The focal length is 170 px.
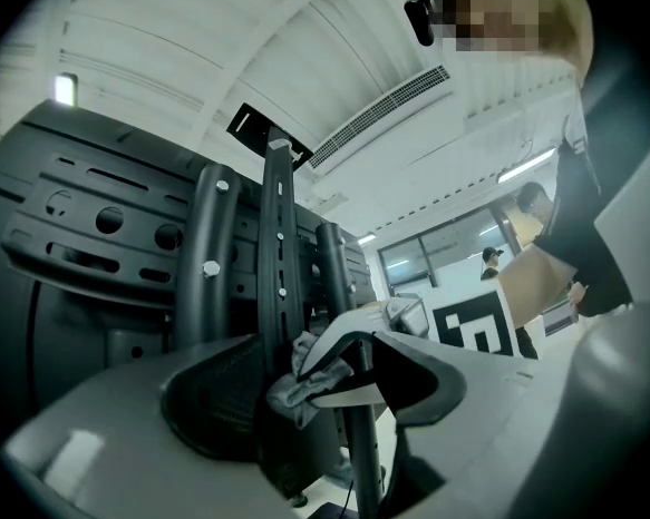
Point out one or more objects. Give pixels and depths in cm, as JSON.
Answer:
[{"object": "cloth", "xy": [299, 393], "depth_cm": 13.3}]

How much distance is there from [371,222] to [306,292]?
3225 millimetres

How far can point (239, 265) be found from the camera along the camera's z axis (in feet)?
0.643

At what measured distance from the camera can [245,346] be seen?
69 millimetres

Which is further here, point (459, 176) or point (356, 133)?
point (459, 176)

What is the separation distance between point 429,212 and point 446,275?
1.298 metres

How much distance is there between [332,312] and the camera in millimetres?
269

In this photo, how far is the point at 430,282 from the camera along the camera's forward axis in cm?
307.0

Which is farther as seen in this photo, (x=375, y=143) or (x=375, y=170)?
(x=375, y=170)

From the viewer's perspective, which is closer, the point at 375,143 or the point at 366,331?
the point at 366,331

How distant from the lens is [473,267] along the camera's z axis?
8.692 ft

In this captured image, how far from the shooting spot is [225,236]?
0.144 metres

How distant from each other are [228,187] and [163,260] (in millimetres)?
100

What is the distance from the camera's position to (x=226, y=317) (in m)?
0.125

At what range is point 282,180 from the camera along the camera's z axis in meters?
0.314

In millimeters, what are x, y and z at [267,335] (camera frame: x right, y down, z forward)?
(-69, 92, 187)

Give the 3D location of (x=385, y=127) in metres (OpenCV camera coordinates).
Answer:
(0.504, -1.081, 1.127)

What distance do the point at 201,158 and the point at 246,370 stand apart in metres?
0.441
